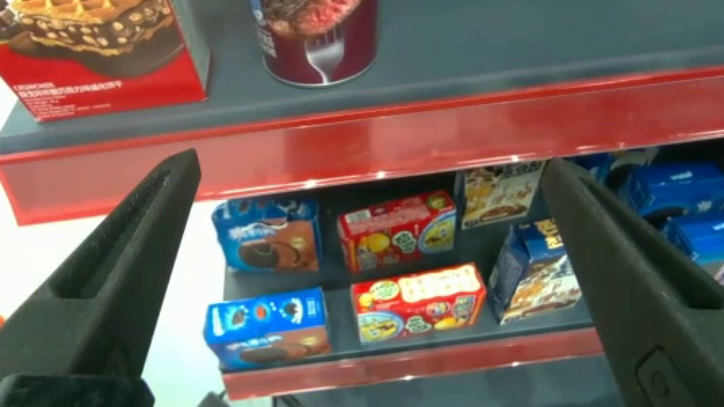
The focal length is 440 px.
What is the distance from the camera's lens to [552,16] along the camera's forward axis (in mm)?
266

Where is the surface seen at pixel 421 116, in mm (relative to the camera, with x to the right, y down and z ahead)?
(30, -44, 228)

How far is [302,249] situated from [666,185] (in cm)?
42.6

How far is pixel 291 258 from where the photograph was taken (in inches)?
22.13

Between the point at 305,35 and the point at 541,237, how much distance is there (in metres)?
0.324

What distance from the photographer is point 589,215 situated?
0.106m

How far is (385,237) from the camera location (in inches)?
21.07

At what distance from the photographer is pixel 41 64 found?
190 millimetres

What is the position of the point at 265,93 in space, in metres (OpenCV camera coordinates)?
(-0.049, -0.056, 0.223)

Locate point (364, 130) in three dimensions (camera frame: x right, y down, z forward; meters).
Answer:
(0.001, -0.037, 0.226)

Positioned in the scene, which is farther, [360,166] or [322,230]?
[322,230]

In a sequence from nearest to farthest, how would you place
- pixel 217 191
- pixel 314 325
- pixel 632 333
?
pixel 632 333
pixel 217 191
pixel 314 325

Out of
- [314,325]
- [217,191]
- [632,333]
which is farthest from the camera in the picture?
[314,325]

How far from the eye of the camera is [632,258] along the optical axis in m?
0.092

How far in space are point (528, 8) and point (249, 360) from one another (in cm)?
43.0

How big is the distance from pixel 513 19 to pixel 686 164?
39.8 centimetres

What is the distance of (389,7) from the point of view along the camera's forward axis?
0.910 feet

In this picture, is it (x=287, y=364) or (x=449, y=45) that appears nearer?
(x=449, y=45)

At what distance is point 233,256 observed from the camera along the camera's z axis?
0.558 metres

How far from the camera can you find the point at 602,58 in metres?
0.240

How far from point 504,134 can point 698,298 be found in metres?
0.163

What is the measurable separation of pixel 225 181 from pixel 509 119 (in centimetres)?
15.2

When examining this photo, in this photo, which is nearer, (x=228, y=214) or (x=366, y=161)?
(x=366, y=161)
